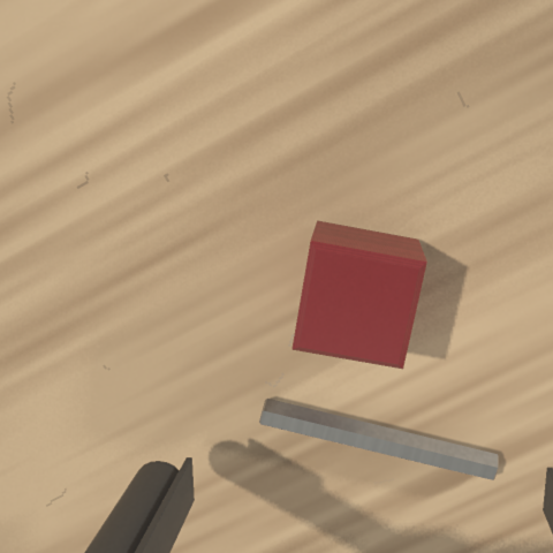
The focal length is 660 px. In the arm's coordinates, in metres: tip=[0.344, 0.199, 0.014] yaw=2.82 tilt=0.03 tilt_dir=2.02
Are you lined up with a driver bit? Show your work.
Driver bit: pixel (379, 439)
Going straight down, the gripper lands at: (367, 450)
Error right in the picture ~ 0.002 m
Error up in the picture ~ 0.003 m
Picture right, in the arm's axes = (cos(yaw), sin(yaw)) = (cos(2.82), sin(2.82)) = (-0.949, 0.316)
Picture up, in the arm's axes = (-sin(yaw), cos(yaw)) = (-0.316, -0.949)
Move = error right * picture right + error up * picture up = 0.002 * (-0.949, 0.316) + 0.003 * (-0.316, -0.949) = (-0.003, -0.002) m
Goal = tip + move = (0.344, 0.199) + (-0.003, -0.002) = (0.341, 0.197) m
Length of the move = sqrt((-0.003)**2 + (-0.002)**2) = 0.004 m
Lined up (within 0.02 m)? 0.004 < 0.02, so yes
